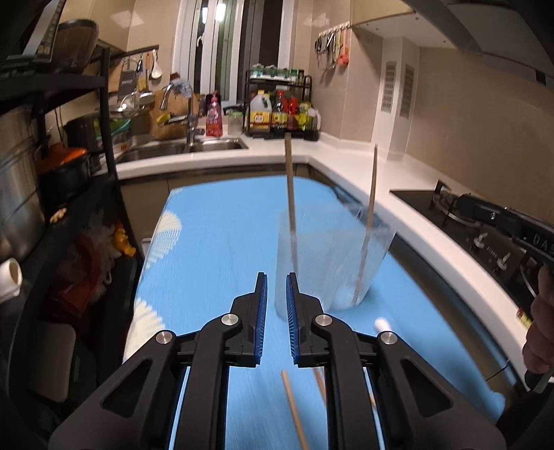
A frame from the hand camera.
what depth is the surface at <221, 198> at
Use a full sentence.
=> Measured from the camera, the surface at <221, 198> is 56.5 cm away.
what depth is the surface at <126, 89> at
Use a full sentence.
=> Measured from the camera, the surface at <126, 89> is 82.7 cm away.
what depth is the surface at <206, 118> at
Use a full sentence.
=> Measured from the camera, the surface at <206, 118> is 108.3 cm away.
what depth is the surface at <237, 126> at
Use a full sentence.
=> Measured from the camera, the surface at <237, 126> is 117.7 cm away.
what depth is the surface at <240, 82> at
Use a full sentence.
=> Measured from the camera, the surface at <240, 82> is 114.1 cm away.
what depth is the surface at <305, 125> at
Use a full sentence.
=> Measured from the camera, the surface at <305, 125> is 111.8 cm away.
